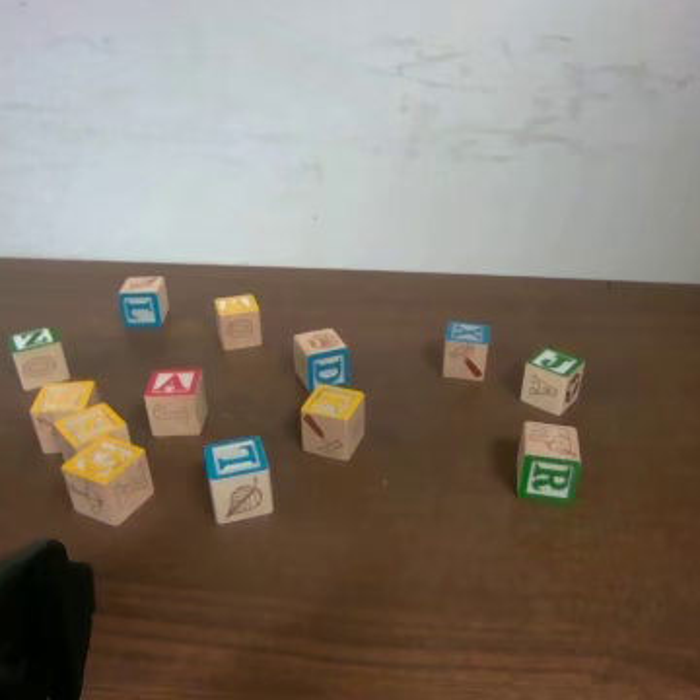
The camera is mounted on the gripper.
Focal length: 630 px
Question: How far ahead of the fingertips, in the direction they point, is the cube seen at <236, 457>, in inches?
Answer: 8.0 inches

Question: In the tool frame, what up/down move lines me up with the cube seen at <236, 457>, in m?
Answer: Down 0.118 metres

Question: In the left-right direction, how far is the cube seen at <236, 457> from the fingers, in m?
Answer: Left 0.078 metres

